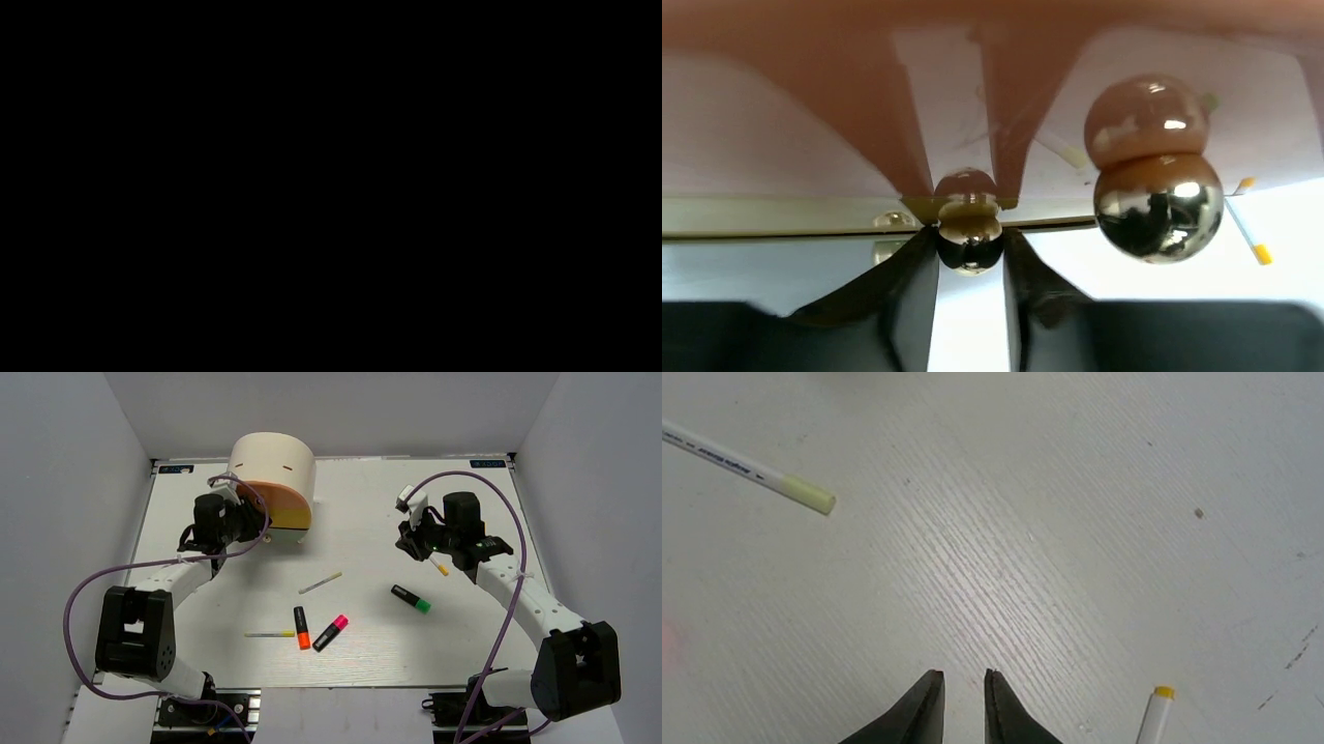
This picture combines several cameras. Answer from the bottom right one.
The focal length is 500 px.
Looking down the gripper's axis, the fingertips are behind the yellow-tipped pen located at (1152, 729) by 6.3 centimetres.
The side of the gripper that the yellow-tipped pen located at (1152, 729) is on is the right.
